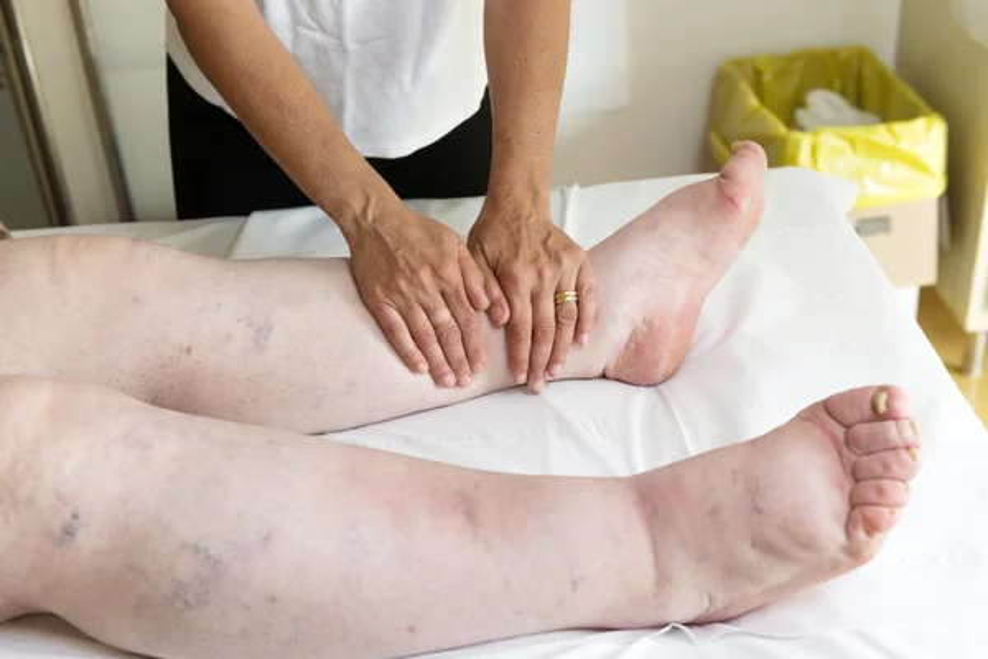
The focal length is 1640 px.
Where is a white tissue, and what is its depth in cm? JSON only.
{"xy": [830, 112], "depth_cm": 239.3}
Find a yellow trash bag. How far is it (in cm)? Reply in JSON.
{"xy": [834, 149], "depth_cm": 220.9}
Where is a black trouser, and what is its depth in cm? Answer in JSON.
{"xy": [264, 185], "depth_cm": 194.8}
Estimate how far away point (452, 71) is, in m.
1.88
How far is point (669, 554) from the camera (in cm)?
140.9
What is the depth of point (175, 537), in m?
1.35
